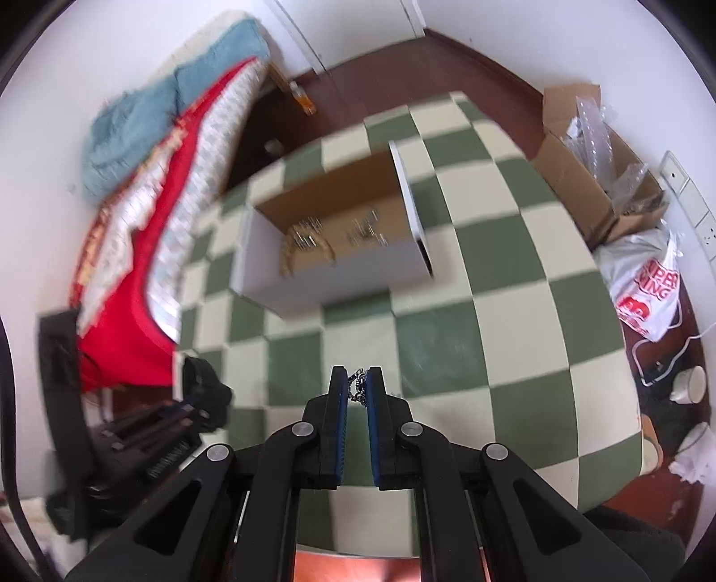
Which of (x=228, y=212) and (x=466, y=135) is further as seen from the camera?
(x=228, y=212)

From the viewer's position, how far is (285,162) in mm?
410

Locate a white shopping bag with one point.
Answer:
(645, 287)

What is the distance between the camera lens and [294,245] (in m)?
0.33

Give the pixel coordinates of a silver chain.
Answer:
[358, 387]

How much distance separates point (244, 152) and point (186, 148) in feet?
2.97

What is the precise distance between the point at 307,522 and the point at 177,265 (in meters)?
0.50

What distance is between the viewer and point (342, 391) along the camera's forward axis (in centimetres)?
9.8

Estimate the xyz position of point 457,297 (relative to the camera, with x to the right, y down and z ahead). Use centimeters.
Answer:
(8.8, -0.6, 22.9)

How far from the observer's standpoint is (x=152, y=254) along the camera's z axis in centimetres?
45.1

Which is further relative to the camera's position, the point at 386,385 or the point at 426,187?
the point at 426,187

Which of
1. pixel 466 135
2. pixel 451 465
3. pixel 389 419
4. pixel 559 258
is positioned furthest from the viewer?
pixel 466 135

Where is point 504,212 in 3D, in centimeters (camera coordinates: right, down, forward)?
(14.6, -9.1, 23.4)

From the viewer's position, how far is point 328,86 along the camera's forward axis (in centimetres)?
136.8

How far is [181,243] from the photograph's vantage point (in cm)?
48.6

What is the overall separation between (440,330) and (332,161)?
0.28m

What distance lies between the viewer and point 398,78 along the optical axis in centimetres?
110.9

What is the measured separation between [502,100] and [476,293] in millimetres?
1152

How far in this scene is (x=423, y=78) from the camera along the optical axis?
1.03 meters
